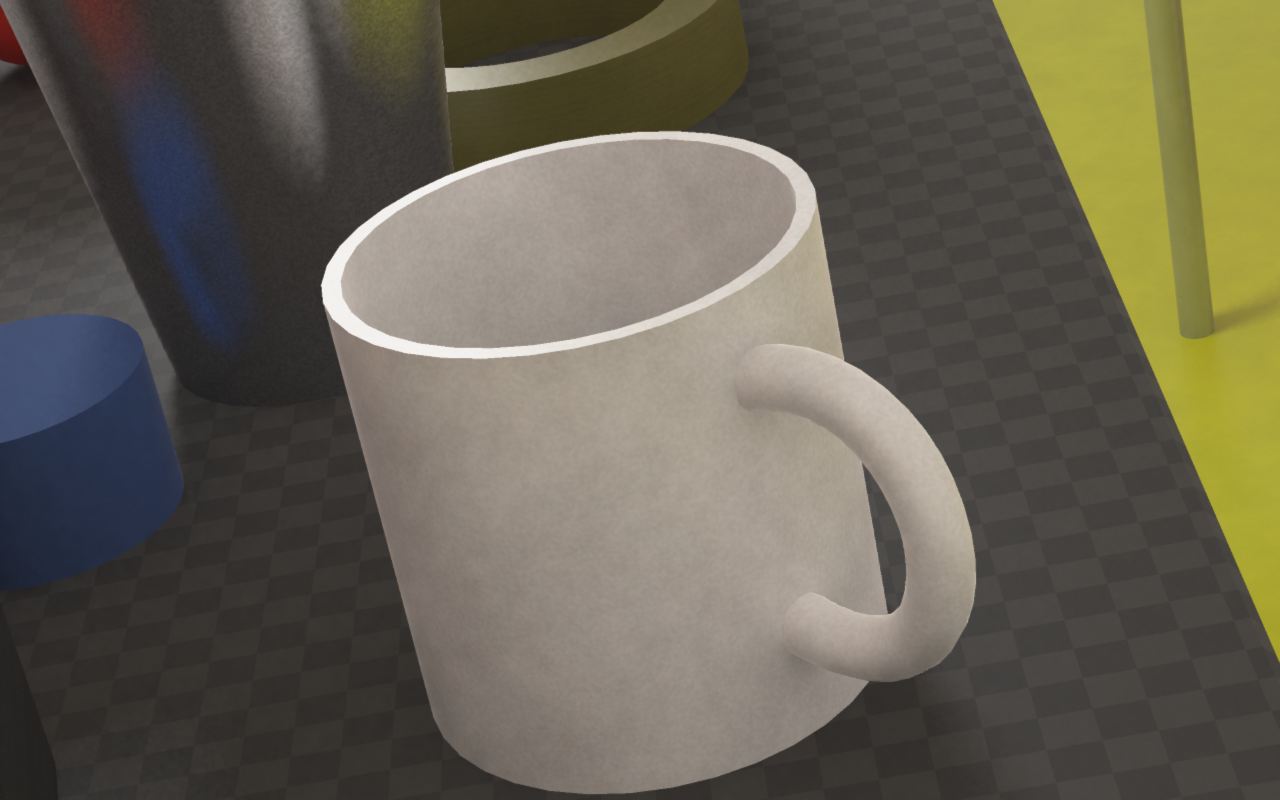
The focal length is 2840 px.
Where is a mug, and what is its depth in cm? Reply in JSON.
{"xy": [636, 464], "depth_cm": 41.3}
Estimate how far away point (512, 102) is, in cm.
65.2
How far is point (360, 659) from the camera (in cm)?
48.9
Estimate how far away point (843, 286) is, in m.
0.58
